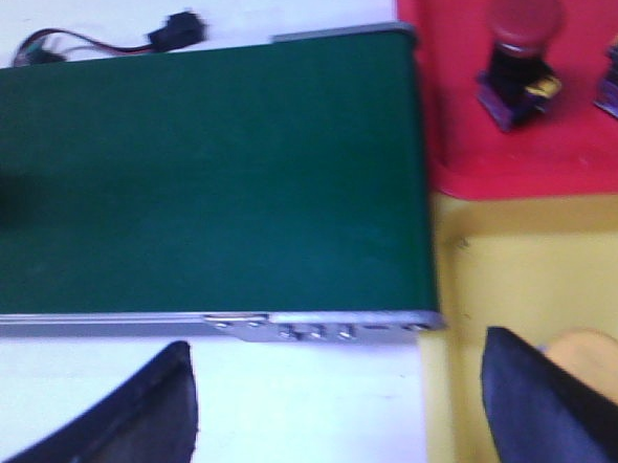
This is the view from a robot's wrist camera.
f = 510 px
Should someone behind the camera, looking the same way, grab the red tray at x=576, y=151 with their left or right hand if they want to reach across their body?
Left
Which side of the gripper, left or right, faces away from the red button at x=525, y=20 in the camera image?
Left
